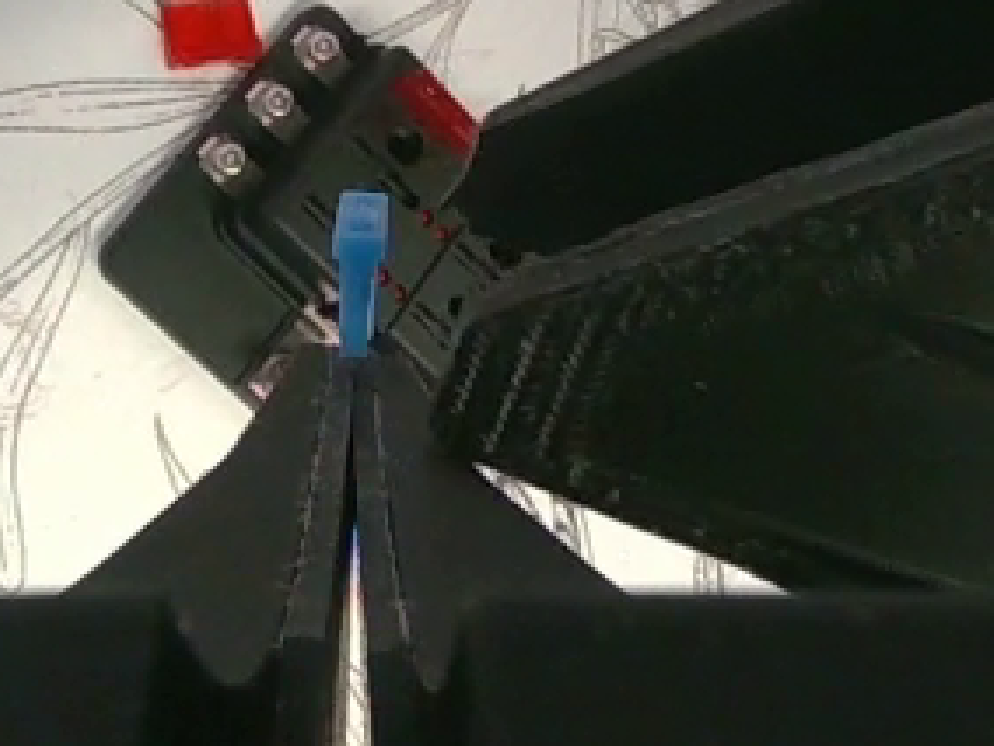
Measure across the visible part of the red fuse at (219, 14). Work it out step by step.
Physical size ≈ 1.8 cm
Opposite edges: (164, 21), (254, 11)
Size in the image = sqrt((254 - 164)^2 + (21 - 11)^2) = 91 px
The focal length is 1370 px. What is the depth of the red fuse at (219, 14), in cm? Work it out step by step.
Distance from the camera = focal length * physical size / size in the image = 1370 * 1.8 / 91 = 27.1 cm
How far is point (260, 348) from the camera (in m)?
0.262
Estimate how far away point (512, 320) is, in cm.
10.4
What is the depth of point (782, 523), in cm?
10.6
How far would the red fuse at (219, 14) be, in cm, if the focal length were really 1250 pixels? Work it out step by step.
Distance from the camera = focal length * physical size / size in the image = 1250 * 1.8 / 91 = 24.7 cm
